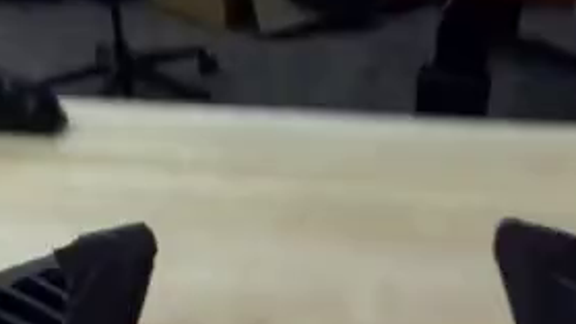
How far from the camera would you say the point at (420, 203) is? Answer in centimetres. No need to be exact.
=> 58 centimetres
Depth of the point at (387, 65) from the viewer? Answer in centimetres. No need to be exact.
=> 282 centimetres
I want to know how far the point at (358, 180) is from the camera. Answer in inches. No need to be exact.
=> 24 inches
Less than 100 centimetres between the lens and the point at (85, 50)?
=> no
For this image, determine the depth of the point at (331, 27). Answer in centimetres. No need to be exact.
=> 314 centimetres
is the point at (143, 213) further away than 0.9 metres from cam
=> no
